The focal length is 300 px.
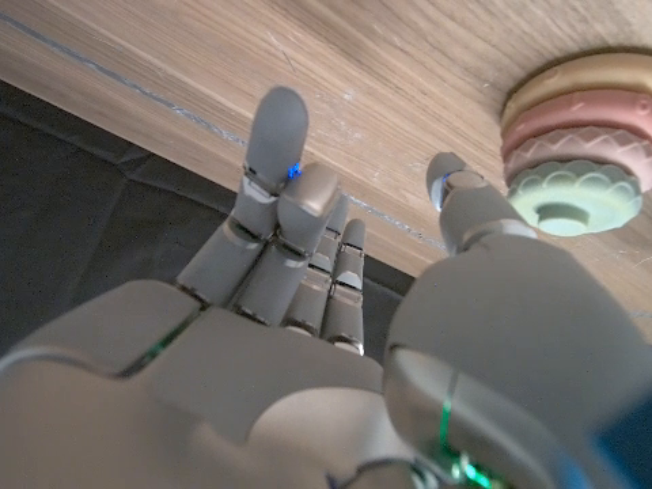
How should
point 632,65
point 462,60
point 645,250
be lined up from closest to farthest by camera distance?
point 632,65, point 462,60, point 645,250

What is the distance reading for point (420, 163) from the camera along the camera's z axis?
12.74 inches

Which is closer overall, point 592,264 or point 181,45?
point 181,45

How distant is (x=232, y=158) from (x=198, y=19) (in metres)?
0.249

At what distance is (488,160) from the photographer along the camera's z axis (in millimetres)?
281

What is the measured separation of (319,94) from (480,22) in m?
0.139

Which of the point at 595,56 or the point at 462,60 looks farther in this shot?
the point at 462,60

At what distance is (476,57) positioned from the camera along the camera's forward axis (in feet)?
0.645

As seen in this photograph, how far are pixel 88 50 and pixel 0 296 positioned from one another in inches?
17.15

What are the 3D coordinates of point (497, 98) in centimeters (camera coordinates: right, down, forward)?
(12.1, -9.5, 21.8)

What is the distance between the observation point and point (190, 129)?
45.1 cm

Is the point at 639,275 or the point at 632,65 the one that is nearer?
the point at 632,65

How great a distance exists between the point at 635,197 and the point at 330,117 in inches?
9.21

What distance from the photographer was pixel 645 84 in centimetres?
16.0

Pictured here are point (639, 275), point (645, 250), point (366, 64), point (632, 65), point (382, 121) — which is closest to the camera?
point (632, 65)

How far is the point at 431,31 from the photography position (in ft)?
0.630

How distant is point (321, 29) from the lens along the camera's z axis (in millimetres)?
218

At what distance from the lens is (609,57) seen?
165 millimetres

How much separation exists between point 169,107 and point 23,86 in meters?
0.330

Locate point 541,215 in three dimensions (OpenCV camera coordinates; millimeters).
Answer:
(133, -16, 188)

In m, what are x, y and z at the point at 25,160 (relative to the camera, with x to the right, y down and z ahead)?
(-0.540, -0.138, 0.548)

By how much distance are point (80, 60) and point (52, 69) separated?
0.098m

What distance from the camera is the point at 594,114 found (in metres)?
0.164
